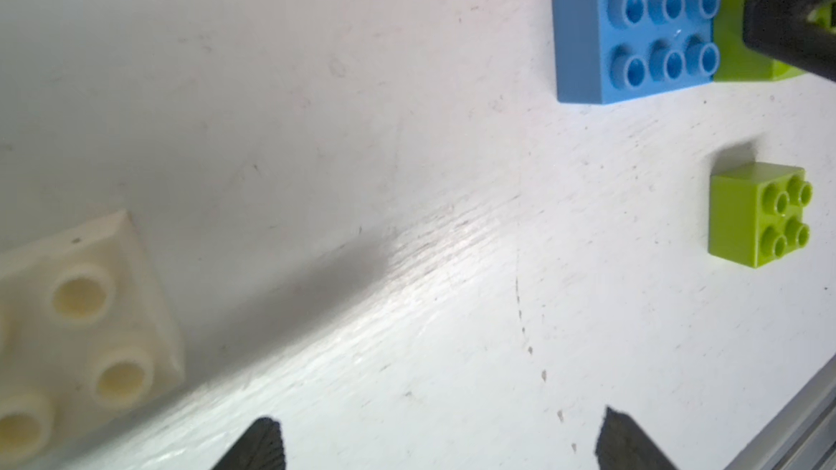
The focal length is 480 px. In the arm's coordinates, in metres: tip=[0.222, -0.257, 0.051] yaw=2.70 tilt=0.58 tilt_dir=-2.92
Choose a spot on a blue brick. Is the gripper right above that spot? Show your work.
Blue brick: at (632, 29)
Spot straight below the gripper: (375, 346)
Offset right in the picture ≈ 0.070 m
Offset up in the picture ≈ 0.082 m
Picture right, in the arm's axes = (cos(yaw), sin(yaw)) = (cos(2.70), sin(2.70)) = (-0.904, 0.427)
Picture up, in the arm's axes = (-sin(yaw), cos(yaw)) = (-0.427, -0.904)
Move = offset right * picture right + offset up * picture up = 0.070 * (-0.904, 0.427) + 0.082 * (-0.427, -0.904) = (-0.098, -0.044) m
Target = tip + move = (0.222, -0.257) + (-0.098, -0.044) = (0.124, -0.301) m
Length of the move = sqrt((-0.098)^2 + (-0.044)^2) = 0.107 m
Lined up (within 0.02 m)? 0.107 >= 0.02, so no
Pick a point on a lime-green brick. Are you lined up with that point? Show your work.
Lime-green brick: at (761, 193)
Spot straight below the gripper: (375, 346)
Offset right in the picture ≈ 0.146 m
Offset up in the picture ≈ 0.030 m
Picture right, in the arm's axes = (cos(yaw), sin(yaw)) = (cos(2.70), sin(2.70)) = (-0.904, 0.427)
Picture up, in the arm's axes = (-sin(yaw), cos(yaw)) = (-0.427, -0.904)
Move = offset right * picture right + offset up * picture up = 0.146 * (-0.904, 0.427) + 0.030 * (-0.427, -0.904) = (-0.145, 0.035) m
Target = tip + move = (0.222, -0.257) + (-0.145, 0.035) = (0.077, -0.222) m
Length of the move = sqrt((-0.145)^2 + 0.035^2) = 0.149 m
Lined up (within 0.02 m)? 0.149 >= 0.02, so no
